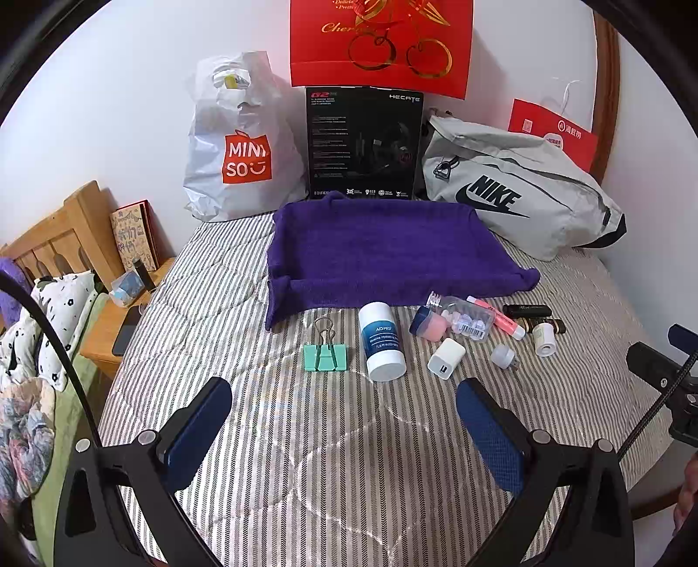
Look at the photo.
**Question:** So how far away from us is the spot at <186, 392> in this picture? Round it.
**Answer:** Maybe 24 cm.

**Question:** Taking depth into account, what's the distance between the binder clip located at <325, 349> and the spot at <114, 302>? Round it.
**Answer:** roughly 69 cm

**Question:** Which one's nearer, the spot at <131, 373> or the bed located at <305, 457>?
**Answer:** The bed located at <305, 457> sits closer.

